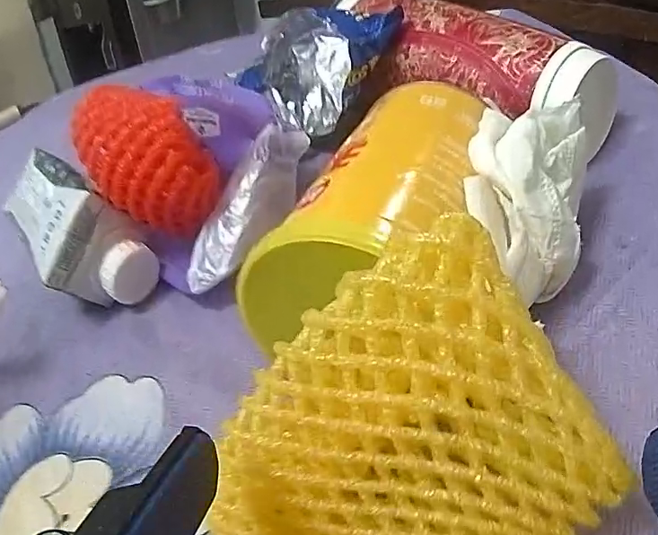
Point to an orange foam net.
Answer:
(139,162)

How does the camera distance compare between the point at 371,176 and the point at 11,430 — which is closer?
the point at 371,176

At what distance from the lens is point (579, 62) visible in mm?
220

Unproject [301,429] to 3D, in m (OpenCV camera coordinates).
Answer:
(-0.007, 0.037, 0.125)

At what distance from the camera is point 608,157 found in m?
0.242

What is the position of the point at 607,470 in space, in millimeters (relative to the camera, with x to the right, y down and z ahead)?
(54, 41, 95)

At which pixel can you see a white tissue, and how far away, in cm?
[527, 199], 15.8 cm

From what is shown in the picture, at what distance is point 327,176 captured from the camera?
16.9 centimetres

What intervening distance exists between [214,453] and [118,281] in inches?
5.59

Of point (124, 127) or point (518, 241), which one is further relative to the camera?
point (124, 127)

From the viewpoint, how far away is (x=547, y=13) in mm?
592

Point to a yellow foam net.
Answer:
(419, 460)

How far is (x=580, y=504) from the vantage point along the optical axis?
0.096m

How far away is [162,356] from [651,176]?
23.1 cm

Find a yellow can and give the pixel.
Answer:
(364, 199)

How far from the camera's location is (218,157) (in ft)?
0.755

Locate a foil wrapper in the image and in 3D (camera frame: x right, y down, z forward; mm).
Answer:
(311,64), at (-12, -110, 287)

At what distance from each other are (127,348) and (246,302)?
92 millimetres

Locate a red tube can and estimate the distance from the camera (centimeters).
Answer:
(490, 55), 24.3 centimeters

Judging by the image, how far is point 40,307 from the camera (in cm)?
26.9

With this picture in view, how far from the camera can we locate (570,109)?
0.612 feet

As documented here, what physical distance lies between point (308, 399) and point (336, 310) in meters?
0.022

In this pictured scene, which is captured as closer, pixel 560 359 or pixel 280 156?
pixel 560 359
